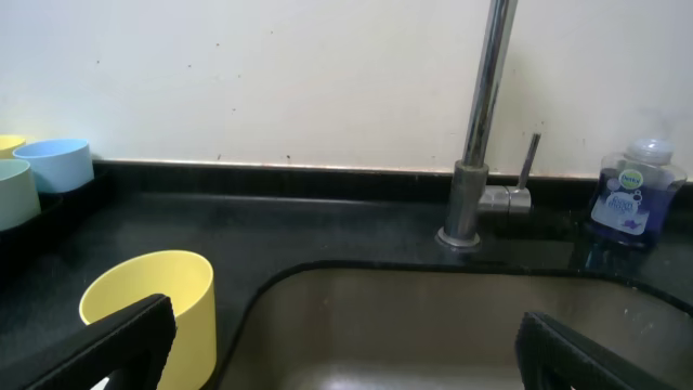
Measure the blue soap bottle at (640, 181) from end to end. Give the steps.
Actual span ≈ 12.9 cm
Opposite edges: (623, 244), (652, 139)
Apparent span = √((652 - 623)² + (244 - 139)²) = 109 px
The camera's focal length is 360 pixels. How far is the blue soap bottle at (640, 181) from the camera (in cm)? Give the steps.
Depth = focal length × actual span / apparent span = 360 × 12.9 / 109 = 42.6 cm
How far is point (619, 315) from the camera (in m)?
0.391
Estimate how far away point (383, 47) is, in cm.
43.8
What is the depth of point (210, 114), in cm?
47.6
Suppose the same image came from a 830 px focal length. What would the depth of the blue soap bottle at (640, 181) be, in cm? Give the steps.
Depth = focal length × actual span / apparent span = 830 × 12.9 / 109 = 98.2 cm
